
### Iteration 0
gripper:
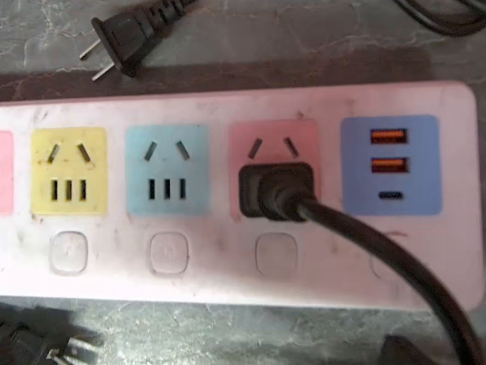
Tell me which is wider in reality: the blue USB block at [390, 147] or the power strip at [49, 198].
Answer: The power strip

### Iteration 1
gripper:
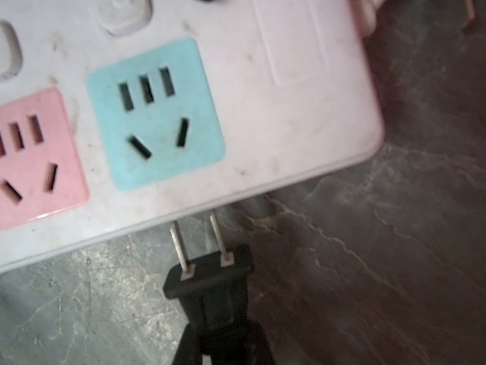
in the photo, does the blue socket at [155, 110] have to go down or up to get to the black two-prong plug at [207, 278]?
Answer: Down
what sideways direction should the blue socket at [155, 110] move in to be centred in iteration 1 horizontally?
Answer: Right
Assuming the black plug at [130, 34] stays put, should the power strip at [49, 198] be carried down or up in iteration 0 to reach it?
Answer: Up
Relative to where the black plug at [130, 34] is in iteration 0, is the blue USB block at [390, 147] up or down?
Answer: Down
